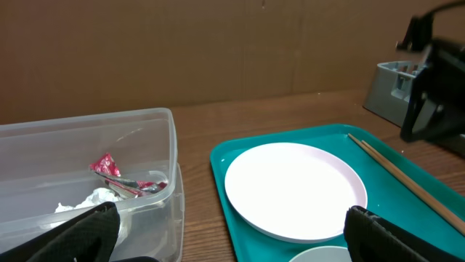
quick check: the large plate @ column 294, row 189 left or right of the tool tip
right
In this picture, the tub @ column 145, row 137 is left of the gripper or right?
left
Sideways adjustment for the wrapper?
left: 17.4 centimeters
How close are the fingertips to the chopsticks, distance-wise?
35.7 centimeters
Does the TCP fall short of the tub after 10 centimeters along its heading?
yes
how far till the fingertips are even with the large plate
19.4 centimeters
